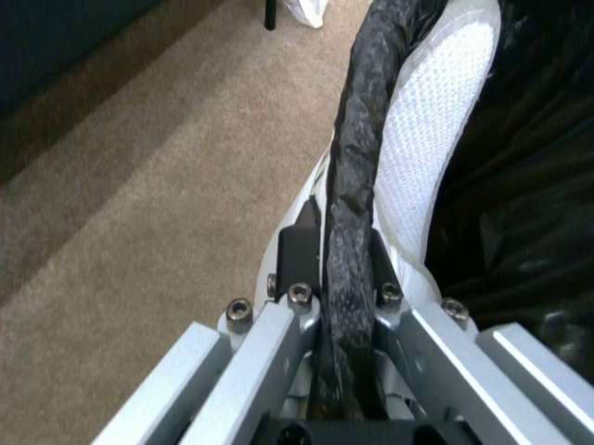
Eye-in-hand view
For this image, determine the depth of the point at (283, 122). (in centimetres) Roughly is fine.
58
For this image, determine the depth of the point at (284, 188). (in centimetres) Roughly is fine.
53
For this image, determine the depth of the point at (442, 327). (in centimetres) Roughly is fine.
8
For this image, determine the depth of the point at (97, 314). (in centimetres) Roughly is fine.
40
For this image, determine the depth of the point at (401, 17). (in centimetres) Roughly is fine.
11
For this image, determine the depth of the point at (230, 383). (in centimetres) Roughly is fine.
7
